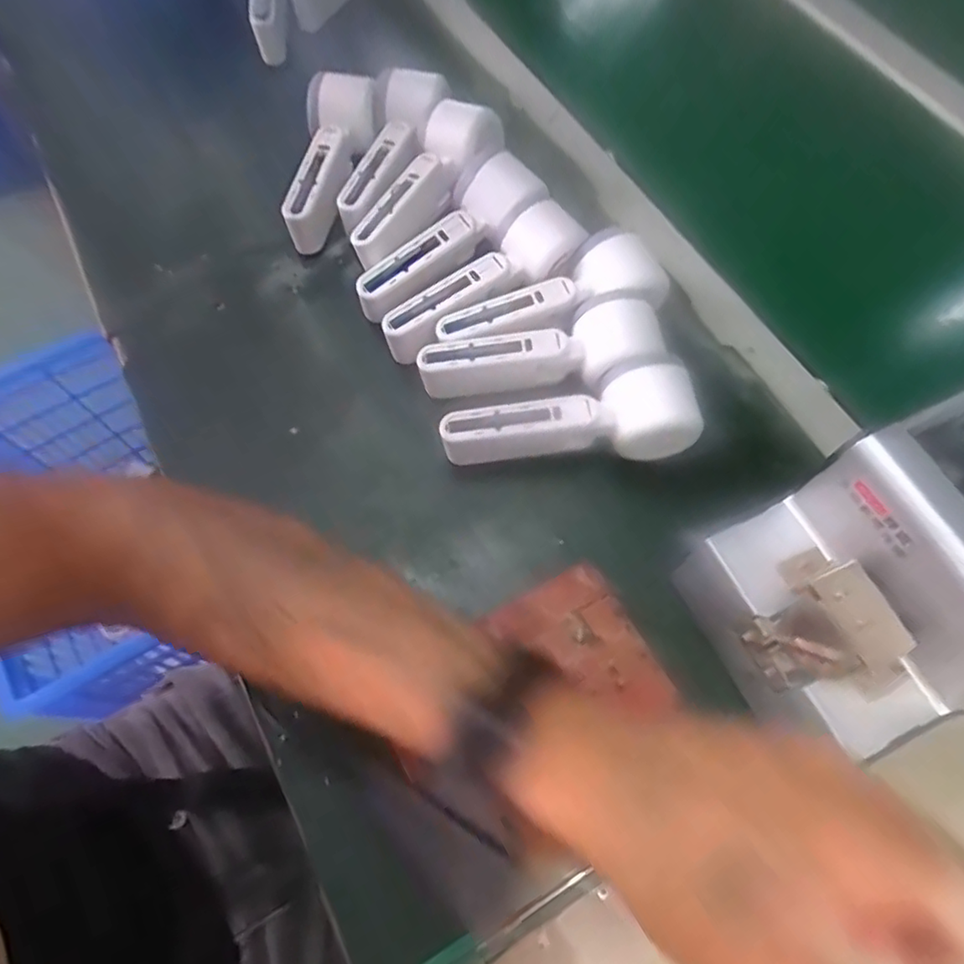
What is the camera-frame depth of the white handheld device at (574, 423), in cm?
40.9
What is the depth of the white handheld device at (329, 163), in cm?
48.4
